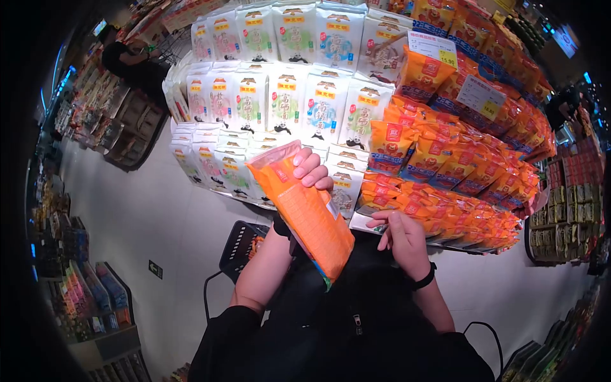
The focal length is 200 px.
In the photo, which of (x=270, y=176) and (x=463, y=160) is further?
(x=463, y=160)

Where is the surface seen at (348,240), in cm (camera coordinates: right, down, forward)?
(4.9, 8.6, 34.5)

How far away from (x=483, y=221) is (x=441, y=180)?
28.6 cm

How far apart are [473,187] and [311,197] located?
26.69 inches

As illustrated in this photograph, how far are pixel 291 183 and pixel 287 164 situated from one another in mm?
44

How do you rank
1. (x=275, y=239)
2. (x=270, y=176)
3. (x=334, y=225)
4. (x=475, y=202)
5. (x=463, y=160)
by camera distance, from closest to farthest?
(x=270, y=176), (x=334, y=225), (x=275, y=239), (x=463, y=160), (x=475, y=202)

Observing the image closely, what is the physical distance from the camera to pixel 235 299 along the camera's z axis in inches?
14.20

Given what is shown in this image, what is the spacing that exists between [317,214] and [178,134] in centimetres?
77.8

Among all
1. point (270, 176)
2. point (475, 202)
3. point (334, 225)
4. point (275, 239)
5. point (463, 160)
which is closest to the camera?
point (270, 176)

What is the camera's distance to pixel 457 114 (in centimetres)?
50.8

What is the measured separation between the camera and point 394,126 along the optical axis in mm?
506

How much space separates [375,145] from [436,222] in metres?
0.352

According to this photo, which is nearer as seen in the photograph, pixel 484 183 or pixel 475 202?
pixel 484 183

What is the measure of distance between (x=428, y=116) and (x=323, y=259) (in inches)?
20.56

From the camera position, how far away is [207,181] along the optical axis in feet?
2.643

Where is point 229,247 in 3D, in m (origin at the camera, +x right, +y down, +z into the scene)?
(-0.605, 0.364, 1.167)

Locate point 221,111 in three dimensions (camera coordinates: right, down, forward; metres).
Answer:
(-0.380, -0.309, 0.636)

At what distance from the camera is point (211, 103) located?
0.615m

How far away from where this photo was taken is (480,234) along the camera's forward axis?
59.1 centimetres

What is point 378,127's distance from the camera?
504 mm

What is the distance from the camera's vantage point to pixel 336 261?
0.301m

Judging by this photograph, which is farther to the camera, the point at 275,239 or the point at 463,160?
the point at 463,160

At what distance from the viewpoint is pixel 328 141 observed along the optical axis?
2.119 feet
